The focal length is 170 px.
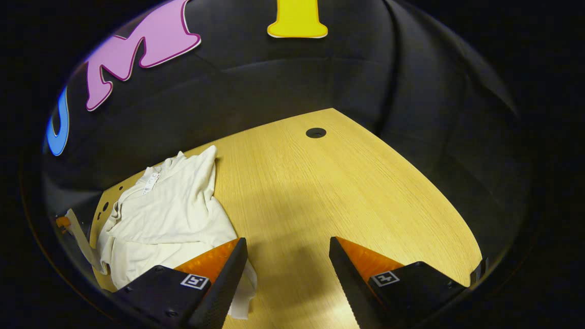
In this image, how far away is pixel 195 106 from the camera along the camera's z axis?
354mm

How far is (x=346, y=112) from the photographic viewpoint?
1.899ft

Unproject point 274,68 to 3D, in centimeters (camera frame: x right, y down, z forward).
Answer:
(-4.4, -29.0, 36.4)

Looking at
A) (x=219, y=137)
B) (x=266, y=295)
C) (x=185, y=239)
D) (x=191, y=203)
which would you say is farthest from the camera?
(x=219, y=137)

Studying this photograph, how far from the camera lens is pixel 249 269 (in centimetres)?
18.1

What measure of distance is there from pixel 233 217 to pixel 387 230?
0.851 ft

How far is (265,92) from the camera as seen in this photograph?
0.416 metres

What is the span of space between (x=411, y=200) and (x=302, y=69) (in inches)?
17.81

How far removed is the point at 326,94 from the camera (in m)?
0.502

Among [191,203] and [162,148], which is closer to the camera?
[191,203]

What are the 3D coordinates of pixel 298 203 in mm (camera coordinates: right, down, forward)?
(10, 74, 271)

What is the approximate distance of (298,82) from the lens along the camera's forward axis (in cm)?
42.8

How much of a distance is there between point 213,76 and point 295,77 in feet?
0.739

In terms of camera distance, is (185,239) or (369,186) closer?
(185,239)

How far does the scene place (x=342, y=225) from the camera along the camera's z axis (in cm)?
22.7

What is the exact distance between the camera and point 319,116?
0.510 metres

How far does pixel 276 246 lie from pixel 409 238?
21.2 cm

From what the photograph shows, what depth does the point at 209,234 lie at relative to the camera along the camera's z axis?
216 millimetres

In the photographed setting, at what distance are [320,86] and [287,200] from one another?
0.410 meters

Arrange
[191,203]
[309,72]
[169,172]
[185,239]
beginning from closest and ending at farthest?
[185,239], [191,203], [169,172], [309,72]

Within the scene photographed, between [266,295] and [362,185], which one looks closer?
[266,295]

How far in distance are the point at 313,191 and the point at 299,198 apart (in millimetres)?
28

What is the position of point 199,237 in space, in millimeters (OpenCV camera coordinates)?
(-151, 135, 212)
